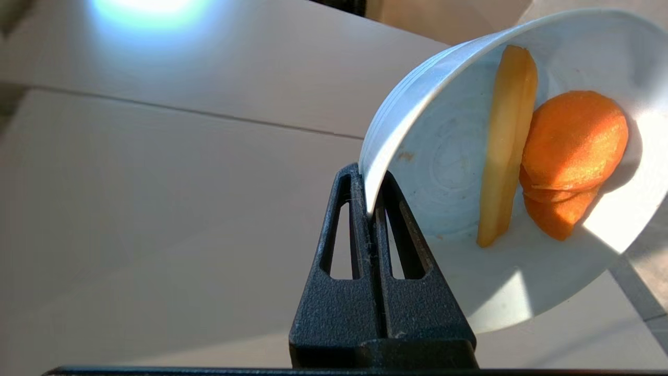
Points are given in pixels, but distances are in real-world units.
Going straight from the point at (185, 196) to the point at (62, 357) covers 13 centimeters.
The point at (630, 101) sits 12 centimeters from the camera.
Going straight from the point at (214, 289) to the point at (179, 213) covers 7 centimeters.
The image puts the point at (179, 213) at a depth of 26 centimeters.
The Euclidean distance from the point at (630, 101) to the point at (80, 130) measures 35 centimeters.
